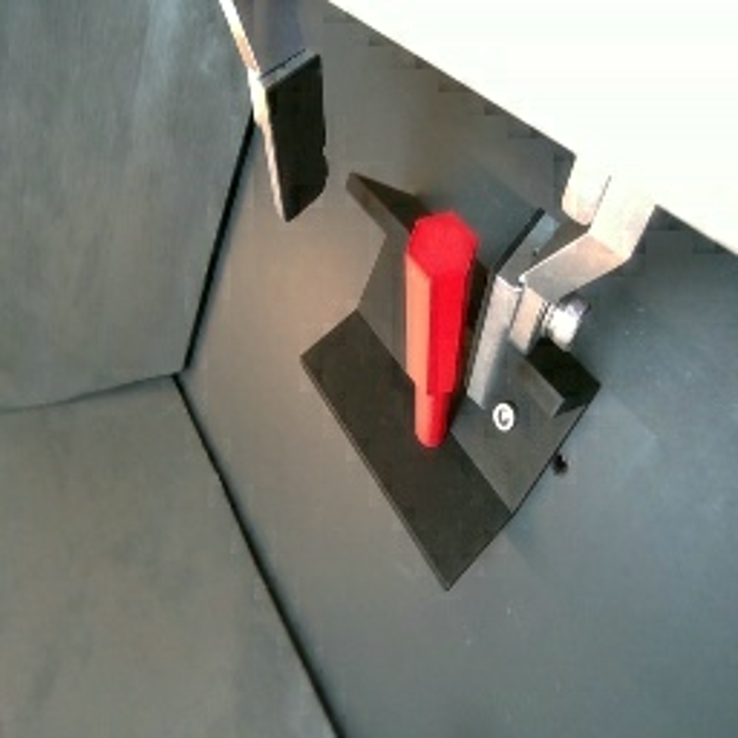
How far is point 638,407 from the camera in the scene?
0.575 ft

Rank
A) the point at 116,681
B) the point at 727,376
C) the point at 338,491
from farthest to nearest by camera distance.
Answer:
the point at 116,681 > the point at 338,491 > the point at 727,376

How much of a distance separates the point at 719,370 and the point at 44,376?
1.624 feet

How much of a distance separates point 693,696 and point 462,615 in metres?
0.10

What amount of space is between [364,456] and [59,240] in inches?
12.22

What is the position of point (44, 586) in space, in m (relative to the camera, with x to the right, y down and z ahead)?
(-0.253, 0.131, 0.356)

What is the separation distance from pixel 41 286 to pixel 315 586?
0.997 ft

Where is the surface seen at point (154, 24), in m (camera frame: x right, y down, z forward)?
(-0.142, -0.177, 0.305)

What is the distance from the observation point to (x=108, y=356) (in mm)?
404

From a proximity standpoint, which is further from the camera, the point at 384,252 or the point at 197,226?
the point at 197,226

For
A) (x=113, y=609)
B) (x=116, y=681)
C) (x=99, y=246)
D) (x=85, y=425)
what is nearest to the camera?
(x=116, y=681)

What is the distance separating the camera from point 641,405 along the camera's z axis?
0.573 feet

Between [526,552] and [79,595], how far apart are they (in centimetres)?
33.7

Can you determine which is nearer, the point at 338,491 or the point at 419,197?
the point at 419,197

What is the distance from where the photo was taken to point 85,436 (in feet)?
1.34

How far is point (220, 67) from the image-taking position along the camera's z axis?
0.31m

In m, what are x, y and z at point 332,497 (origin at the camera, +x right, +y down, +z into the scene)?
(-0.018, 0.063, 0.291)

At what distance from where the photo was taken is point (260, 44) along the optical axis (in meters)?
0.13

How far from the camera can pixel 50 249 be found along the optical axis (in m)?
0.37

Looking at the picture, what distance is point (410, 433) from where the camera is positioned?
0.23 metres

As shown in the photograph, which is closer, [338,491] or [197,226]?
[338,491]

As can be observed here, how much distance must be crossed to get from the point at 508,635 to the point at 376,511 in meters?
0.09

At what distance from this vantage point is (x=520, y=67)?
0.06 meters
